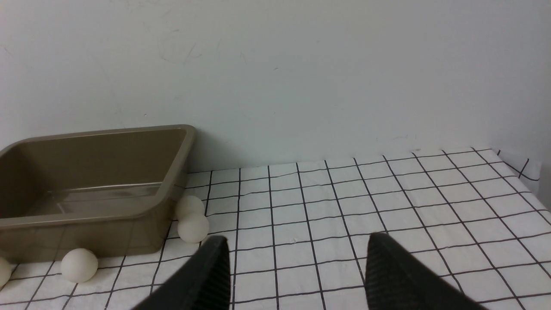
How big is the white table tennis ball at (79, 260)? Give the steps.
True size ≈ 3.9 cm
Opposite edges: (79, 248), (79, 282)
Size in the image = 282 - 248 = 34 px
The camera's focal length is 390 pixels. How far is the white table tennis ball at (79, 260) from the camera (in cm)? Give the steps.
Distance = focal length · true size / size in the image = 390 · 3.9 / 34 = 44.7 cm
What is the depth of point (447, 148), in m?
0.645
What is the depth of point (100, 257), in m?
0.501
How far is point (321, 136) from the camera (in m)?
0.632
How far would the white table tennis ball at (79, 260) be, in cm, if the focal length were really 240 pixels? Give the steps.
Distance = focal length · true size / size in the image = 240 · 3.9 / 34 = 27.5 cm
